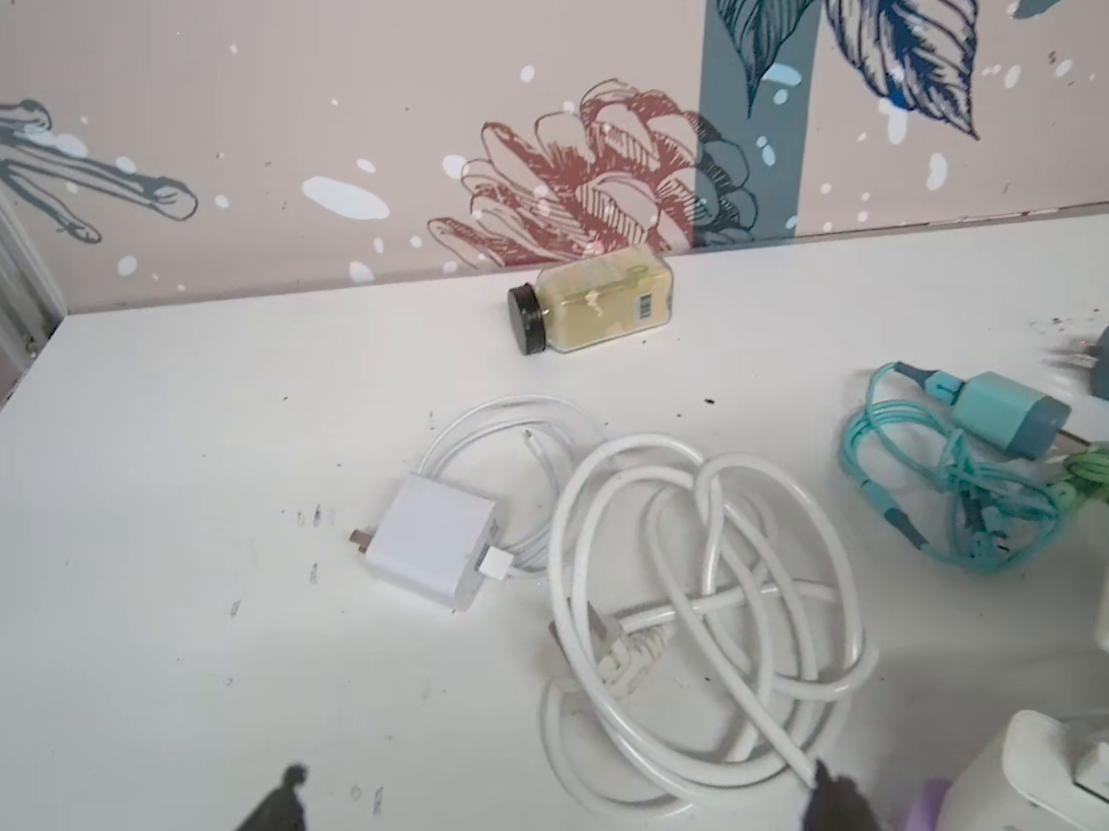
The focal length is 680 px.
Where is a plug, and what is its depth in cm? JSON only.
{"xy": [432, 549], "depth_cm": 32.7}
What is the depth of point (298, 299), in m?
0.532
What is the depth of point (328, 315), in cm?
51.4
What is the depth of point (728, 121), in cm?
52.6
